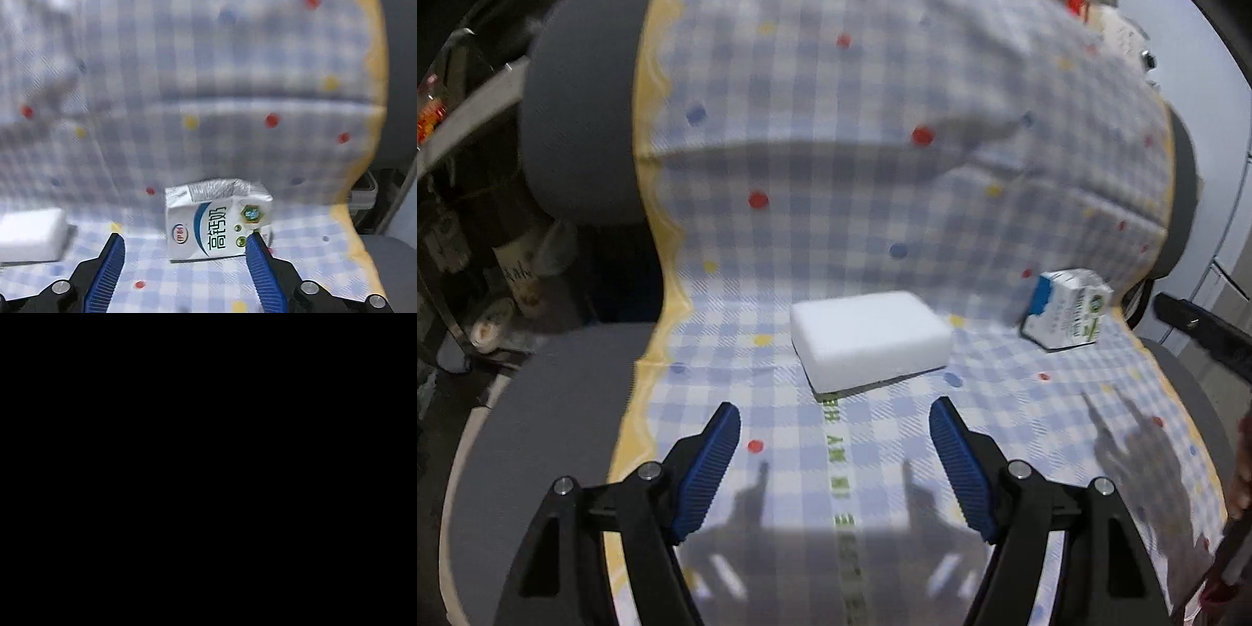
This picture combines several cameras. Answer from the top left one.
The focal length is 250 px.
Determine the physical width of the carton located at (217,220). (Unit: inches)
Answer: 4.1
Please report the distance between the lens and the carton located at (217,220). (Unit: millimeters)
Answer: 235
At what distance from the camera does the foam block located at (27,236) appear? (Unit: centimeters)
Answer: 23.3
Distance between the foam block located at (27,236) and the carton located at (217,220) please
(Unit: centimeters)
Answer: 20.9
